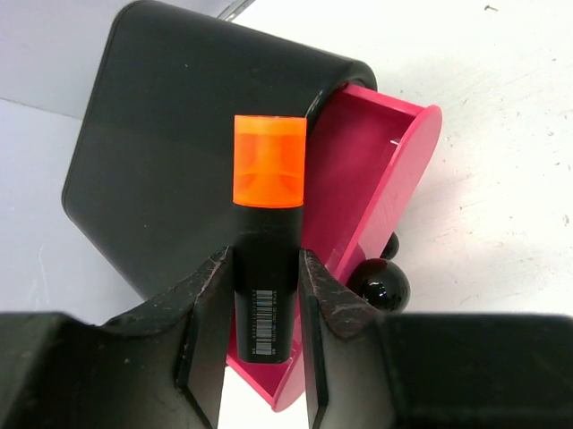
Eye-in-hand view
**How far off is the surface at column 215, row 51 from the surface at column 442, row 21? Reply in plain English.**
Looks like 220 mm.

**Do you think the surface at column 442, row 21 or the surface at column 84, row 103 is closer to the camera? Reply in plain English.**
The surface at column 442, row 21, I think.

**Which lies at the greater depth: the surface at column 542, row 237 or the surface at column 356, row 353? Reply in plain English.**
The surface at column 542, row 237 is the farther one.

**Camera distance of the surface at column 215, row 51? Reply in plain English.**
The depth is 199 mm.

**If I'm looking through this camera, how far away is the surface at column 224, row 43? Reply in plain English.**
Depth: 198 mm.

**What is the distance between the camera and the surface at column 46, row 305? Reply in plain English.**
Close to 443 mm.

